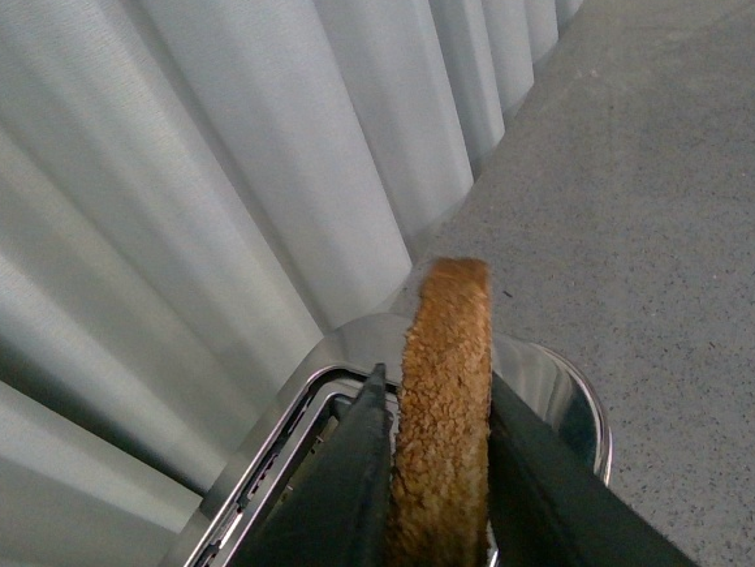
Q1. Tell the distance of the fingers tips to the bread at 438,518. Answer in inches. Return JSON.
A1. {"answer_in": 1.1}

